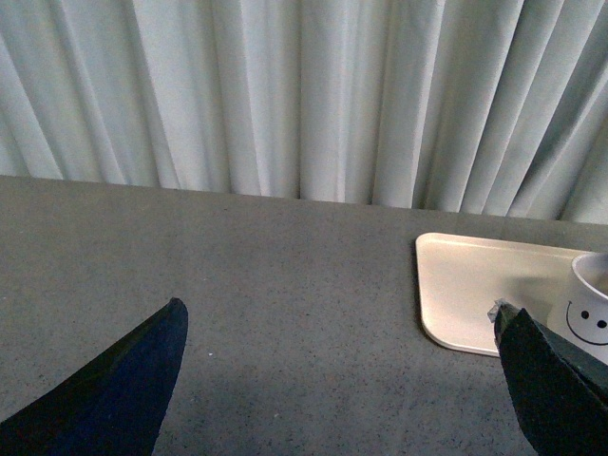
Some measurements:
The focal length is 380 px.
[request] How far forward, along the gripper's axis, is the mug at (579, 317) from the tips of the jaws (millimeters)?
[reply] 203
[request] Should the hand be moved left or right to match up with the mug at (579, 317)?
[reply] right
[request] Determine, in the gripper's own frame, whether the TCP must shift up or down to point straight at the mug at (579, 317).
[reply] down
